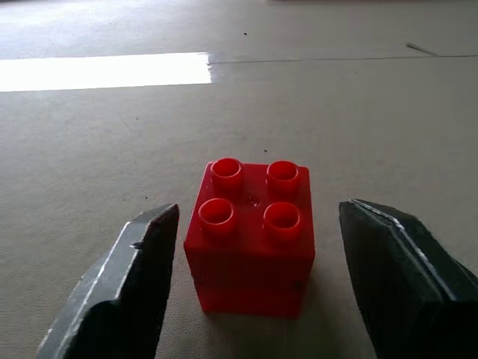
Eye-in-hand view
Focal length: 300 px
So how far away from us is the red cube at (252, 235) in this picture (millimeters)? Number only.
79
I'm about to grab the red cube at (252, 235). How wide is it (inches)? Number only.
1.3
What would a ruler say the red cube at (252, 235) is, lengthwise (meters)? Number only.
0.049
